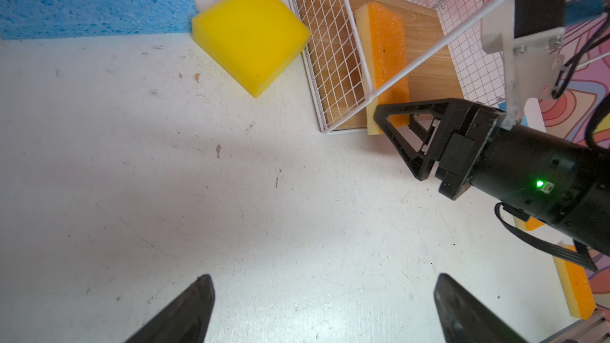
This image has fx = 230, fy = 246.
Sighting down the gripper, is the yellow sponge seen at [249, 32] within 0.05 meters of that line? no
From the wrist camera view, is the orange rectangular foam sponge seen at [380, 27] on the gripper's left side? no
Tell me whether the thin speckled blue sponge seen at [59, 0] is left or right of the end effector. left
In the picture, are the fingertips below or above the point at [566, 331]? above
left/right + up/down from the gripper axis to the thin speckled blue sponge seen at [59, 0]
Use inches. left 7.0 inches and up 4.3 inches
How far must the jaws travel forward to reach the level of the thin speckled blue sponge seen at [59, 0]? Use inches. about 4.8 inches
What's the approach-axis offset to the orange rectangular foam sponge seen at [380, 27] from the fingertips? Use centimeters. about 18.8 centimeters
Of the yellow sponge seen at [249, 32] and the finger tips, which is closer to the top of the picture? the yellow sponge seen at [249, 32]
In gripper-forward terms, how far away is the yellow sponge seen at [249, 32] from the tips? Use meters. about 0.167 meters
